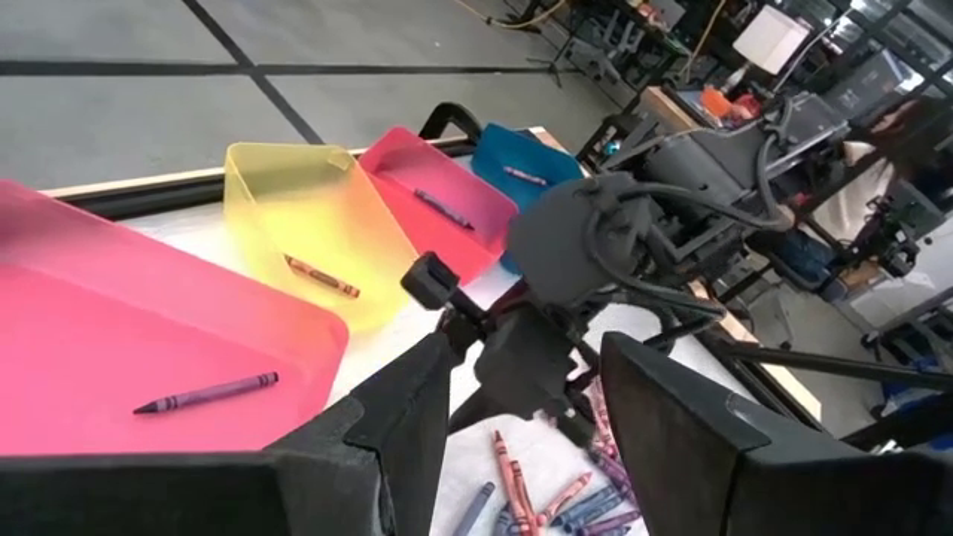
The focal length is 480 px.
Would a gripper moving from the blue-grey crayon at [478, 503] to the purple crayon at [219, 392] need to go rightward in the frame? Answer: No
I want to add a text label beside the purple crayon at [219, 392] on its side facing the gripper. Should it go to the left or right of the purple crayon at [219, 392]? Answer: Right
